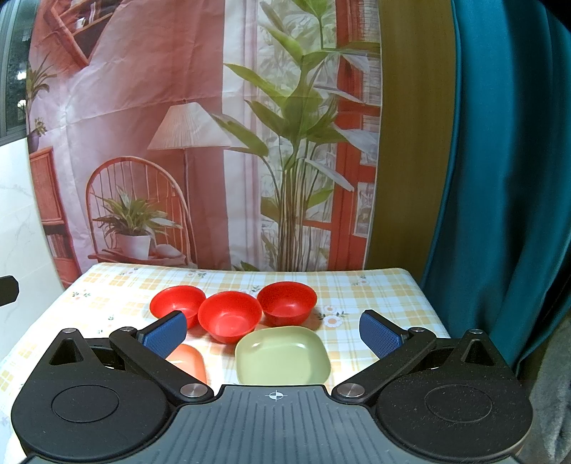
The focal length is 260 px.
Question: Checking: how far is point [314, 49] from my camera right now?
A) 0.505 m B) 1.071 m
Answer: A)

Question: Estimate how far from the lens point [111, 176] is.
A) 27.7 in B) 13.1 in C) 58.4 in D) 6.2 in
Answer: A)

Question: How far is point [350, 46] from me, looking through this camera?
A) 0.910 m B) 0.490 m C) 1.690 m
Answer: B)

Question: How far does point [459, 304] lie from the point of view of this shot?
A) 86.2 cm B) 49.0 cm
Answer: B)

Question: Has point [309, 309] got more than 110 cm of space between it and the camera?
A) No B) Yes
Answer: A)

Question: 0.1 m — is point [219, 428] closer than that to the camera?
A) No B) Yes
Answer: B)

